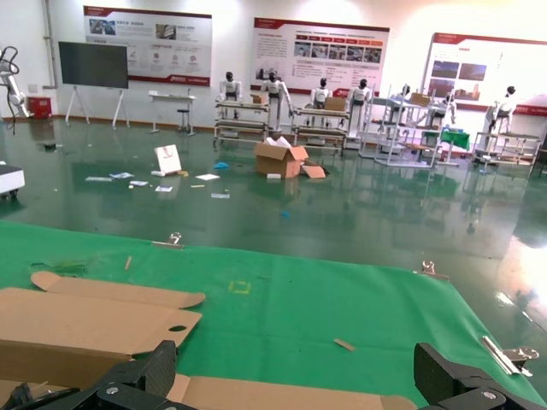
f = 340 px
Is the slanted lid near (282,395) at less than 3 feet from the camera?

Yep

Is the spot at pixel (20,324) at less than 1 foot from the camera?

Nope

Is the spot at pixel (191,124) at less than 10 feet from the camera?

Nope

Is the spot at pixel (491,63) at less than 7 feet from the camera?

Nope

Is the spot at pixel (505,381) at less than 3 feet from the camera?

Yep

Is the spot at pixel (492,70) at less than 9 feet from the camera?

Nope

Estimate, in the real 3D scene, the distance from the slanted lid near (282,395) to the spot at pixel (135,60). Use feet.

21.2

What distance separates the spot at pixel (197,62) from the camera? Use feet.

18.6

